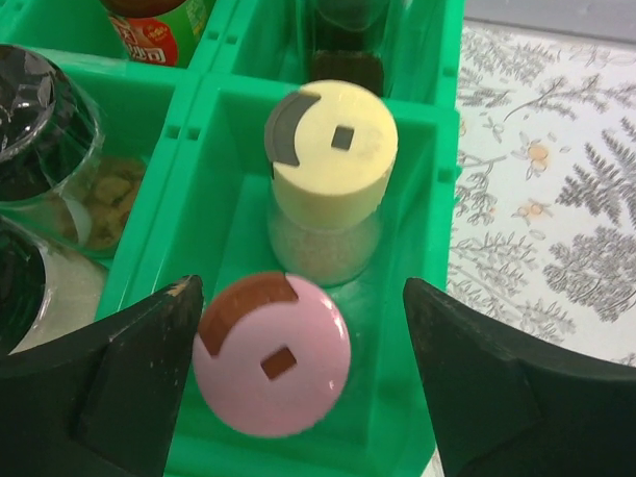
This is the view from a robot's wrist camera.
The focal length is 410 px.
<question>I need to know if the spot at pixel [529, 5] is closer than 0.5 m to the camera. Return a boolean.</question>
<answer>True</answer>
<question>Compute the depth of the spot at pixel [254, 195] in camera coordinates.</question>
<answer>Approximately 0.253 m.</answer>
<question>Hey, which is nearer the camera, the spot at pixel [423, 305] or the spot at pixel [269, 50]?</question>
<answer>The spot at pixel [423, 305].</answer>
